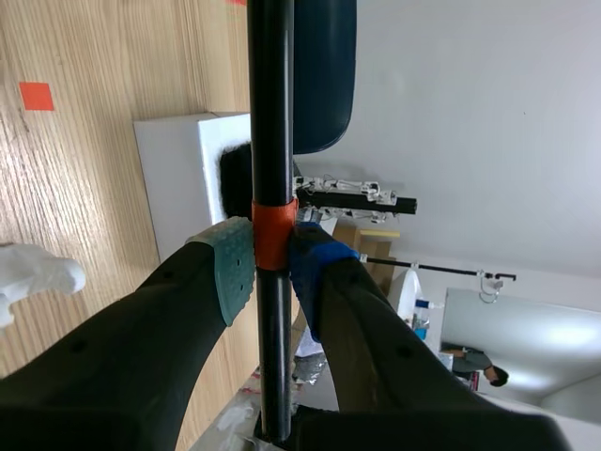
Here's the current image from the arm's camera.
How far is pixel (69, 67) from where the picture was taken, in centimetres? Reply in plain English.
The distance between the lens and pixel (69, 67) is 27.6 cm.
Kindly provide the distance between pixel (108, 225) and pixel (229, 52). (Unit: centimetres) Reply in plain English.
The real-world distance between pixel (108, 225) and pixel (229, 52) is approximately 25.3 cm.
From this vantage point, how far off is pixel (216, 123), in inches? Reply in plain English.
Seen from the camera, pixel (216, 123) lies at a depth of 12.6 in.
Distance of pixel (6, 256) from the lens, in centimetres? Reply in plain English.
Seen from the camera, pixel (6, 256) lies at a depth of 24.5 cm.
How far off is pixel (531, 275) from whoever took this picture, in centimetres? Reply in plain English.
The range from the camera to pixel (531, 275) is 212.8 cm.
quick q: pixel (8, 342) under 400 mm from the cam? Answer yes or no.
yes
